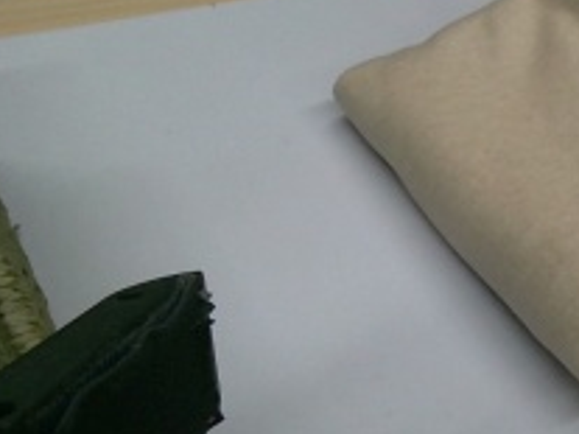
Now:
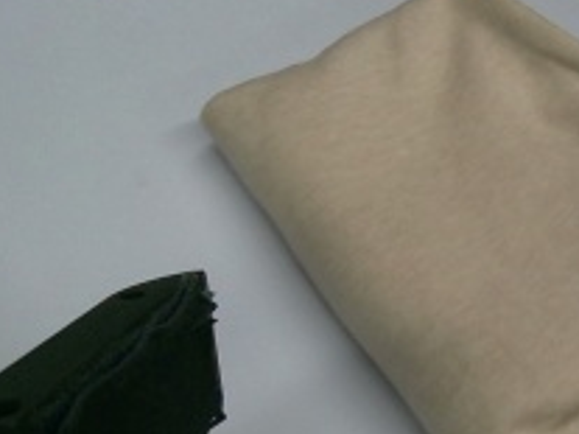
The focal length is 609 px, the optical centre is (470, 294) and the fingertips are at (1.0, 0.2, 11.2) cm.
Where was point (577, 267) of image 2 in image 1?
out of view
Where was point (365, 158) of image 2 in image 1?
[468, 108]
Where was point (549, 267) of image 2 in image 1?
out of view
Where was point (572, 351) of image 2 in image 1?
out of view
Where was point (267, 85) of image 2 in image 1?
[385, 61]
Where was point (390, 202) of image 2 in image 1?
[491, 139]
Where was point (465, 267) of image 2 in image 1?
[558, 184]
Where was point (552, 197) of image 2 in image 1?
out of view
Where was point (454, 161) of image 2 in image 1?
[545, 109]
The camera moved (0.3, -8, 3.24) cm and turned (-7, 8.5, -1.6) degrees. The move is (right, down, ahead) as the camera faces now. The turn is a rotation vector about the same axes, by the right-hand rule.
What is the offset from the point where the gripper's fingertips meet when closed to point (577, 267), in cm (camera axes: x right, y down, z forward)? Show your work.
Match in image 1: out of view, so can't triangulate
Depth by eye ~ 29.2 cm
Right of the camera = (x - centre x) * depth / focal length = (577 - 470) * 29.2 / 609 = 5.1 cm
Down from the camera = (y - centre y) * depth / focal length = (267 - 294) * 29.2 / 609 = -1.3 cm
From the fingertips = (right, down, depth) - fingertips = (5.1, -1.3, 29.2) - (1.0, 0.2, 11.2) = (4.1, -1.5, 18.0) cm
If I closed now, would that point be between the fingertips? no
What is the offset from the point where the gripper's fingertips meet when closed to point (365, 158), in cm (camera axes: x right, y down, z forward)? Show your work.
Match in image 1: (468, 108)
Lens distortion: small
Without the rotation = (468, 108) rotated by (7, -8.5, 1.6) degrees = (381, 19)
Shift in y = 19 - 158 = -139 px
Pixels from centre = 19 - 294 = -275 px
Depth = (focal length * move down - pixels from centre * move ahead) / shift = (609 * (-8) - (-275) * 3.24) / (-139) = (-4872 - (-891)) / (-139) = -3981 / (-139) = 28.6 cm
Right of the camera = (x - centre x) * depth / focal length = (365 - 470) * 28.6 / 609 = -4.9 cm
Down from the camera = (y - centre y) * depth / focal length = (158 - 294) * 28.6 / 609 = -6.4 cm
From the fingertips = (right, down, depth) - fingertips = (-4.9, -6.4, 28.6) - (1.0, 0.2, 11.2) = (-5.9, -6.6, 17.4) cm
If I closed now, would that point be between the fingertips? no
